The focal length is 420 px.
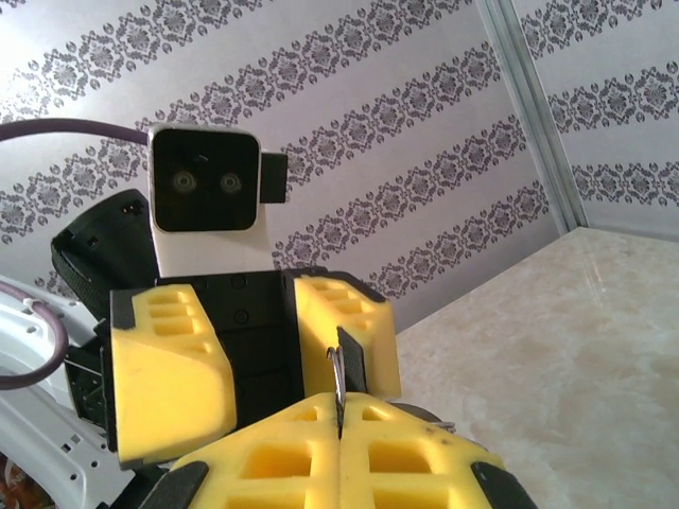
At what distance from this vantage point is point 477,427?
463 millimetres

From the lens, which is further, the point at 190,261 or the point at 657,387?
the point at 657,387

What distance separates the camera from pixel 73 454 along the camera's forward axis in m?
0.38

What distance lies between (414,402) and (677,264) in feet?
1.28

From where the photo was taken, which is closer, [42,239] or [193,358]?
[193,358]

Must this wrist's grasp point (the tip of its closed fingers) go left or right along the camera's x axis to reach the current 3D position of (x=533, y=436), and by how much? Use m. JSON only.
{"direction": "right", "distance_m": 0.195}

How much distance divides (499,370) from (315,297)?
0.46 m

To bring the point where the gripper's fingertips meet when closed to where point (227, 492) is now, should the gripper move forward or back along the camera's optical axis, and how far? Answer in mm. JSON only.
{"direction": "back", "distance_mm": 36}

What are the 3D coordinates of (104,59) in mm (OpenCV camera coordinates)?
(-350, -296, 614)

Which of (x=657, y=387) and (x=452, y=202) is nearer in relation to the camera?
(x=657, y=387)

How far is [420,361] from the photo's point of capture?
24.76 inches

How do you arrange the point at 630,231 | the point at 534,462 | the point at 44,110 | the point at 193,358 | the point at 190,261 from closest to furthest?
the point at 193,358 < the point at 190,261 < the point at 534,462 < the point at 44,110 < the point at 630,231

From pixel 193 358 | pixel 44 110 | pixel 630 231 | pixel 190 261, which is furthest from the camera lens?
pixel 630 231

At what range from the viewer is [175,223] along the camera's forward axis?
0.561 ft

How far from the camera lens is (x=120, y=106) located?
63.1 cm

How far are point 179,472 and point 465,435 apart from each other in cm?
46.2

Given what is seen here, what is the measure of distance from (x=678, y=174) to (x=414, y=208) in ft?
1.26

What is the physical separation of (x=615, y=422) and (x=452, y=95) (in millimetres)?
559

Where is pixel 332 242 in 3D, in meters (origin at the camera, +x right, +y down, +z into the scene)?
(-0.013, -0.029, 0.738)

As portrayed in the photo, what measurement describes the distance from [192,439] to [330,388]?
0.168 ft

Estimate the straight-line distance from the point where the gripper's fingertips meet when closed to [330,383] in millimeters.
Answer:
44

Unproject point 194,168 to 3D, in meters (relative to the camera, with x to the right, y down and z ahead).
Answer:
(-0.059, -0.037, 0.168)

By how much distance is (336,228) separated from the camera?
28.92 inches

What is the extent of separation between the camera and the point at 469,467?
0.202 ft

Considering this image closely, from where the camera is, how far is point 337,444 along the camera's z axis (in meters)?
0.07

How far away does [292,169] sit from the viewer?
2.298ft

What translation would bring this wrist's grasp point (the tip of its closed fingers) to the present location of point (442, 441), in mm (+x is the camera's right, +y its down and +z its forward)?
(17, -5, -24)
